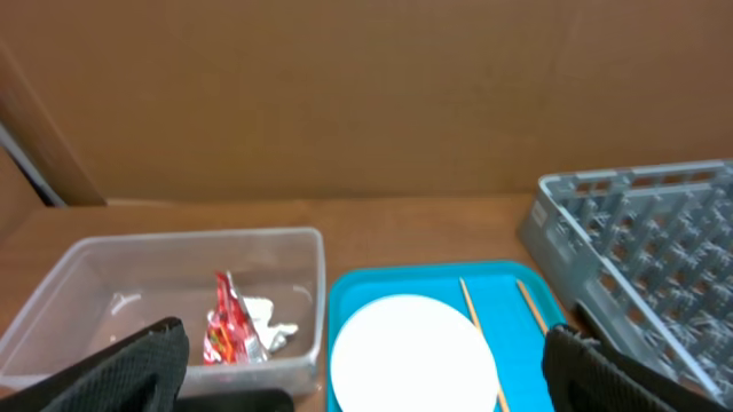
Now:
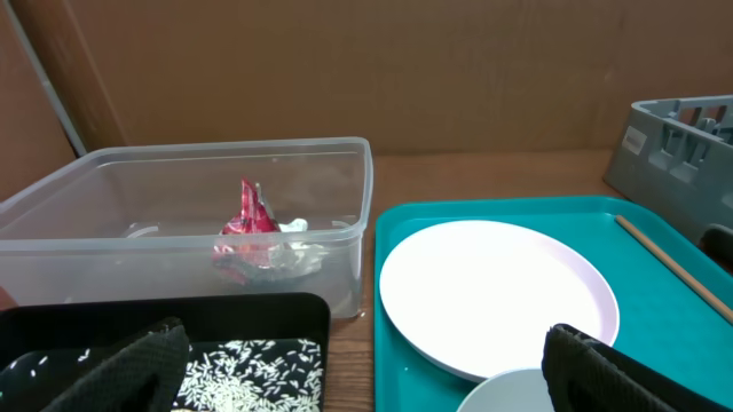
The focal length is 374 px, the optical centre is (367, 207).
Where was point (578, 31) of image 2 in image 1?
[506, 106]
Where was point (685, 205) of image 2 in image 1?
[565, 279]
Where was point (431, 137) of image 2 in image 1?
[379, 184]
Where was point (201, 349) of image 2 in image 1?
out of view
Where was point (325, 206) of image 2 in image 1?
[287, 273]
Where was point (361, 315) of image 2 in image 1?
[318, 389]
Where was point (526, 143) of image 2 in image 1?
[461, 188]
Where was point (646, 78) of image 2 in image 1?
[560, 141]
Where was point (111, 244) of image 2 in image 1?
hidden
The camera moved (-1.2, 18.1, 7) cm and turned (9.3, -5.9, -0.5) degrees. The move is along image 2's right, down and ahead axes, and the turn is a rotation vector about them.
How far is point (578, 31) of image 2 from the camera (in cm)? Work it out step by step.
In image 1: (506, 106)
Lens distortion: small
Corrected for the turn = (506, 106) rotated by (-9.3, 5.9, 0.5) degrees = (547, 167)
Disparity in y = 167 - 31 = 136 px
Pixels from centre = 167 - 207 = -40 px
Depth = (focal length * move down - pixels from centre * move ahead) / disparity = (374 * 18.1 - (-40) * 7) / 136 = (6769.4 - (-280)) / 136 = 7049.4 / 136 = 51.8 cm
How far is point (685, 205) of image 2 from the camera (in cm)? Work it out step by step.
In image 1: (565, 279)
Lens distortion: small
Corrected for the turn = (565, 279) rotated by (-9.3, 5.9, 0.5) degrees = (628, 354)
Disparity in y = 354 - 205 = 149 px
Pixels from centre = 354 - 207 = 147 px
Depth = (focal length * move down - pixels from centre * move ahead) / disparity = (374 * 18.1 - 147 * 7) / 149 = (6769.4 - 1029) / 149 = 5740.4 / 149 = 38.5 cm
